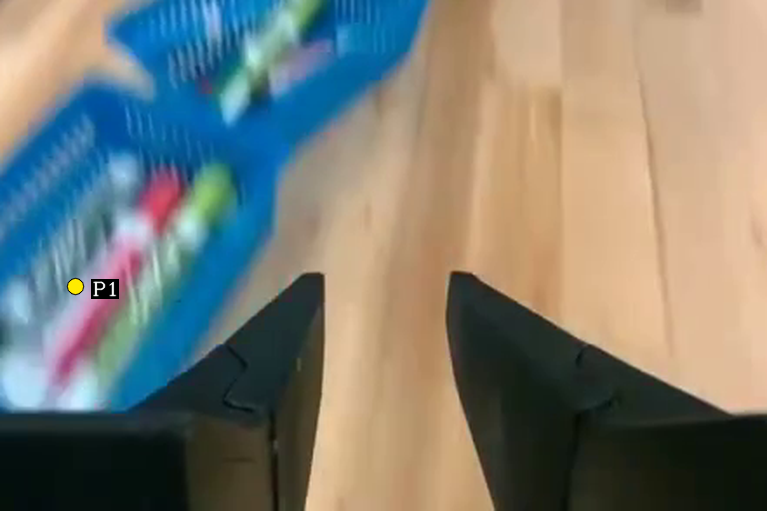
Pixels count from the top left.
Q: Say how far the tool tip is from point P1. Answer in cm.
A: Approximately 19.2 centimetres.
